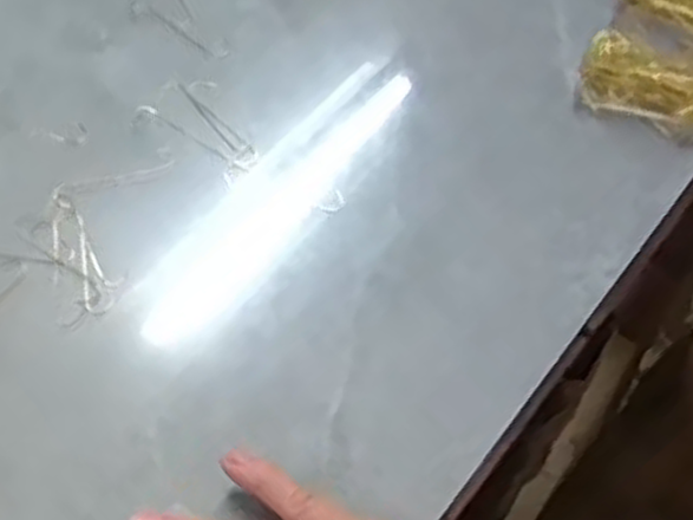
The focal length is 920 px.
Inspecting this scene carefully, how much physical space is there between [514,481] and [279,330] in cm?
31.4

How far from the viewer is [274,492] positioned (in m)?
0.365

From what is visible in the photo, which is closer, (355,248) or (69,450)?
(69,450)

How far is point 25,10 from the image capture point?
547mm

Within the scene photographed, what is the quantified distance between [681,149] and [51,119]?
337 mm

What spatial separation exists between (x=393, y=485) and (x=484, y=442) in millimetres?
46

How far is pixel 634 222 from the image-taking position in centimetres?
47.6

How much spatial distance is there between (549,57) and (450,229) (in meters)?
0.132

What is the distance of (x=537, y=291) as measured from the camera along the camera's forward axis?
17.94 inches

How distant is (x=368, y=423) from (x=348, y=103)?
0.190 m

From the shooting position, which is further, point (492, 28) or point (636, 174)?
point (492, 28)

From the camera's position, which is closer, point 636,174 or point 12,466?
point 12,466

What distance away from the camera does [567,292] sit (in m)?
0.456

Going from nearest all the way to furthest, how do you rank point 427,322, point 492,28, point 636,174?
point 427,322
point 636,174
point 492,28

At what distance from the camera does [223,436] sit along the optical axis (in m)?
0.397

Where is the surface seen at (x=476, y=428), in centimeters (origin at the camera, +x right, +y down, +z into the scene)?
(5.8, 7.5, 40.7)

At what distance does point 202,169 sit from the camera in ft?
1.591

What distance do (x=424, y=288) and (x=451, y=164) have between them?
79mm

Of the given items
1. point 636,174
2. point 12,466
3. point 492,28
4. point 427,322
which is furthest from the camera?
point 492,28

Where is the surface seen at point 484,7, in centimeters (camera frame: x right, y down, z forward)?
(8.1, -14.8, 57.3)

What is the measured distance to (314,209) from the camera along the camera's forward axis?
1.545 feet

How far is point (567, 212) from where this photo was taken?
482mm

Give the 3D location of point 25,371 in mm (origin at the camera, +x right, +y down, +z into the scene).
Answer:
(-148, 51, 412)
